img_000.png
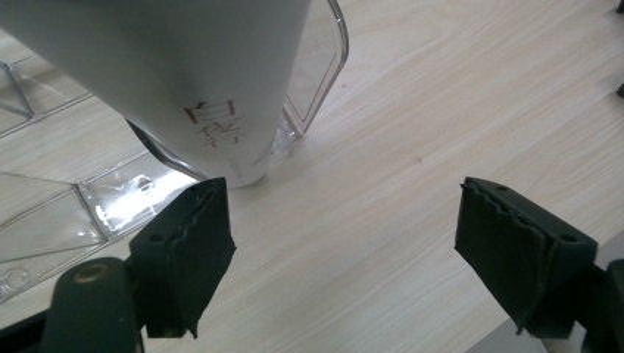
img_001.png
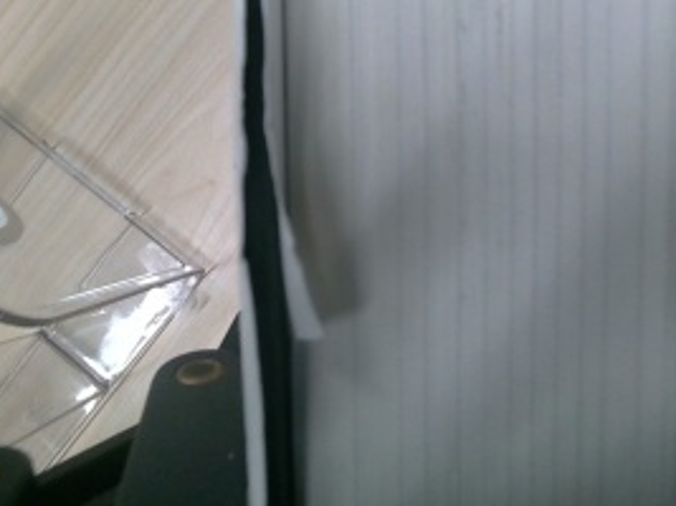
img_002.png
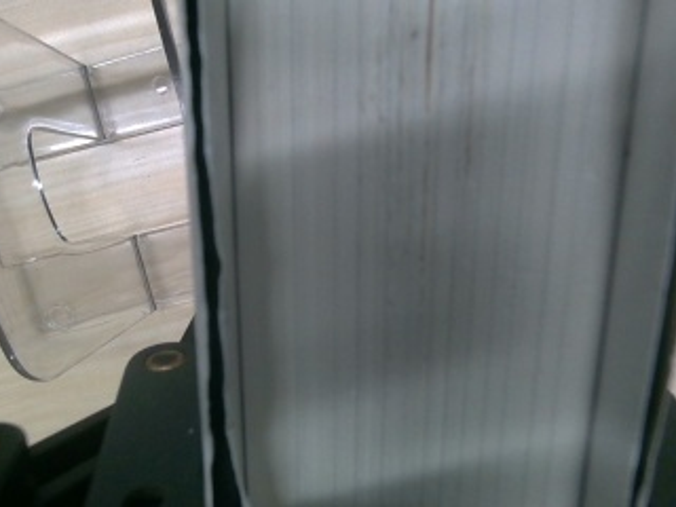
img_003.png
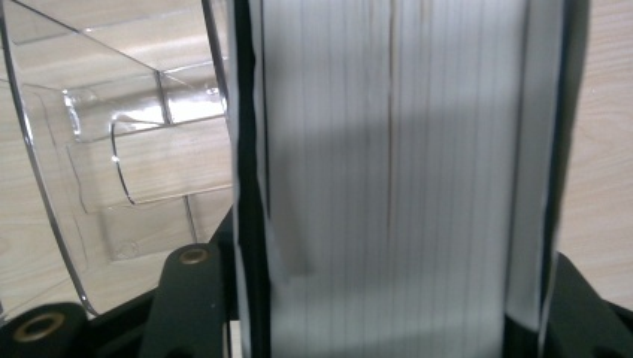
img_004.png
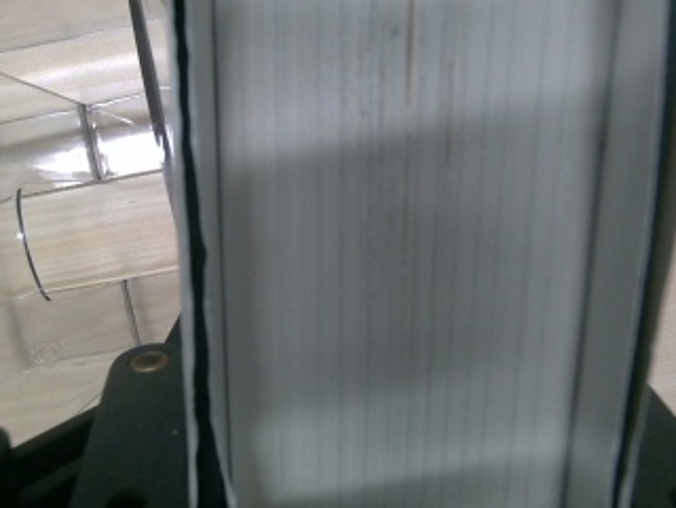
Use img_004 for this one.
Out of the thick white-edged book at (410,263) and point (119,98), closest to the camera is the thick white-edged book at (410,263).
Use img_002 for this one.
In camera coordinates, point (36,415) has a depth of 27.0 centimetres.
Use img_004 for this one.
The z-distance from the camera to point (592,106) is 5.4 centimetres.
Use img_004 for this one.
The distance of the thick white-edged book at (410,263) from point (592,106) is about 2.7 centimetres.
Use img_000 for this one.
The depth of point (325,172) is 24.8 centimetres.
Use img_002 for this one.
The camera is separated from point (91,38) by 24.1 centimetres.
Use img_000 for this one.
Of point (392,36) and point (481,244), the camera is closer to point (481,244).
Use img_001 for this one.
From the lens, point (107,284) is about 28.8 centimetres away.
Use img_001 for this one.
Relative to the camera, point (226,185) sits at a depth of 27.7 centimetres.
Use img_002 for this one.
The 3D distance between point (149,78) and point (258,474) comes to 24.4 centimetres.
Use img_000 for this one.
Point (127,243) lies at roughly 21.9 centimetres from the camera.
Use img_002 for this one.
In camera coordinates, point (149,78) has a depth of 24.6 centimetres.
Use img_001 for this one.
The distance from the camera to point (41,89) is 28.4 centimetres.
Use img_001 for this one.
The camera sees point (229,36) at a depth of 27.0 centimetres.
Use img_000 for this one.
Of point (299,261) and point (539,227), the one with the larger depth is point (299,261).
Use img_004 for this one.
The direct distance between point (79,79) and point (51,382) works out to 17.3 centimetres.
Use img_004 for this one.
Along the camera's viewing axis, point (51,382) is 25.5 centimetres out.
